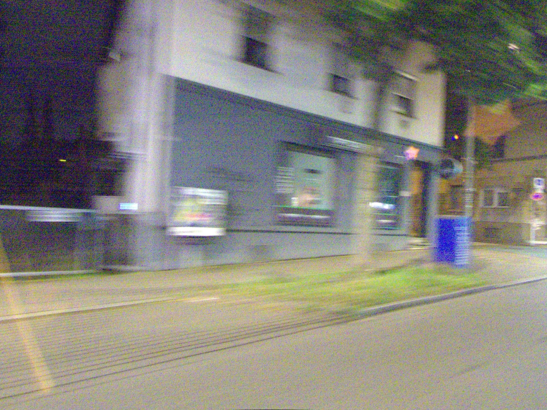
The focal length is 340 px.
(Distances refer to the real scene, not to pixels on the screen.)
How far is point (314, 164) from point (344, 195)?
1.33 m

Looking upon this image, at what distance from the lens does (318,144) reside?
998 cm

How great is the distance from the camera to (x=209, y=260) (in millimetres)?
8127

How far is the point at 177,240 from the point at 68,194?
1933 centimetres

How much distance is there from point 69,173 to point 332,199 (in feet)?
152

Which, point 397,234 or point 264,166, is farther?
point 397,234

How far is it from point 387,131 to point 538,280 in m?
6.04

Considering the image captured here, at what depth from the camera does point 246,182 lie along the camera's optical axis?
870 centimetres

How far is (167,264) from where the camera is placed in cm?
760

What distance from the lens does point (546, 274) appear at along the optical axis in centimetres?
865

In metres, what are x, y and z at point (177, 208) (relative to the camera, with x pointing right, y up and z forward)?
(-2.08, -0.08, 7.29)

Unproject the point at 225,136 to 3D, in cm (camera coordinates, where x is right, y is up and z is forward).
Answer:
(-119, 162, 833)

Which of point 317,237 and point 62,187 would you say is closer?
point 317,237

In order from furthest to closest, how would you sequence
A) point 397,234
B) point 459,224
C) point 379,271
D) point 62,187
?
point 62,187
point 397,234
point 459,224
point 379,271

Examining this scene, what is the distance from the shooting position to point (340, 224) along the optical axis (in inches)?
415

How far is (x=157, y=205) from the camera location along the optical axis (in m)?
7.51

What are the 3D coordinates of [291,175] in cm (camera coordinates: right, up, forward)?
(52, 83, 990)

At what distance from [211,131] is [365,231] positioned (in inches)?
168

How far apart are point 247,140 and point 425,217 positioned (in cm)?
805

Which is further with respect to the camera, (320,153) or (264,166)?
(320,153)

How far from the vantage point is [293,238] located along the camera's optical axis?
31.0 ft

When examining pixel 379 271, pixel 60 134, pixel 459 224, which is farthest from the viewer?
pixel 60 134

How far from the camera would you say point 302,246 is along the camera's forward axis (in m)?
9.62
